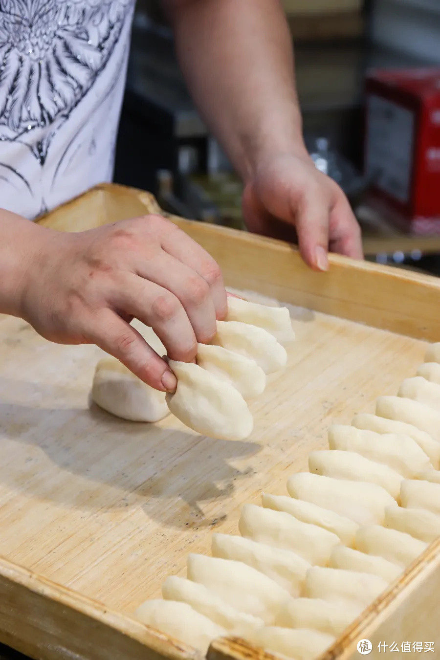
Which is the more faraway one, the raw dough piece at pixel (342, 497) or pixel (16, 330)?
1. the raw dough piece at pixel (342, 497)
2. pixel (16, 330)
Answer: 2
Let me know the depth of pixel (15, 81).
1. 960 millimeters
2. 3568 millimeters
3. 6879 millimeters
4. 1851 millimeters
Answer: 1
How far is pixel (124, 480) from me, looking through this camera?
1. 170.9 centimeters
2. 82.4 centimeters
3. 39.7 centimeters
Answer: 2
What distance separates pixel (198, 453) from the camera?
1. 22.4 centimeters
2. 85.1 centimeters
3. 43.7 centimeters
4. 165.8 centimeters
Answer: 2
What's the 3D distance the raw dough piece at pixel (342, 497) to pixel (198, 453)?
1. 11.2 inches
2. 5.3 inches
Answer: 2
